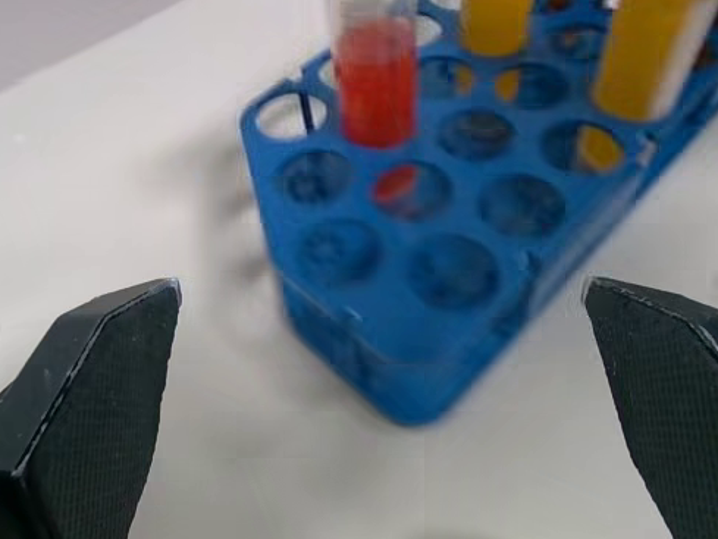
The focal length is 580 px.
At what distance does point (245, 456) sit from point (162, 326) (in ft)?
0.373

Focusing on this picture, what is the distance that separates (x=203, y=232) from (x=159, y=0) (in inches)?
8.61

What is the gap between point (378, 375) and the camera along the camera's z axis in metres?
0.187

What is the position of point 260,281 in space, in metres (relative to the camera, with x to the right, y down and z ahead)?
(-0.040, 0.005, 0.236)

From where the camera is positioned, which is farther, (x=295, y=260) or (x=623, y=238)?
(x=623, y=238)

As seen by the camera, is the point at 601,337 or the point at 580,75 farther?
the point at 580,75

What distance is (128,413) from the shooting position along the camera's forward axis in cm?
7.8

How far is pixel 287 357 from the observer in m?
0.215

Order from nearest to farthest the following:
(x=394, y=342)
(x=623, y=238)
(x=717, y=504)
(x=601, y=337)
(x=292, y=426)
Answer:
(x=717, y=504), (x=601, y=337), (x=394, y=342), (x=292, y=426), (x=623, y=238)

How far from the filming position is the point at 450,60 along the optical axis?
0.242 meters

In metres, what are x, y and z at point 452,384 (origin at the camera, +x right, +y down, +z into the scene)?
(0.031, 0.039, 0.200)

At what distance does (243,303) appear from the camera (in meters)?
0.231

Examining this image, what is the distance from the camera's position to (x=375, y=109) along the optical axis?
20.2 cm

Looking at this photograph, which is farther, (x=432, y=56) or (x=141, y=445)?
(x=432, y=56)

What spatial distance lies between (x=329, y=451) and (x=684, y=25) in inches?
7.01

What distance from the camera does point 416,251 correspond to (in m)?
0.187

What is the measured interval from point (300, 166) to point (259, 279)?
5.2 cm

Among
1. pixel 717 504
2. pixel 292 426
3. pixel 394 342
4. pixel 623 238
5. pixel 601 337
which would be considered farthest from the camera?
pixel 623 238

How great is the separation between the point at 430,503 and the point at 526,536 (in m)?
0.028

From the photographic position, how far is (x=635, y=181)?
21.4 cm

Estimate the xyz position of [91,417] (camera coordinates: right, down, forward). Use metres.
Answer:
(-0.032, 0.018, 0.068)

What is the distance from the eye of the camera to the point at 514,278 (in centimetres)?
17.6
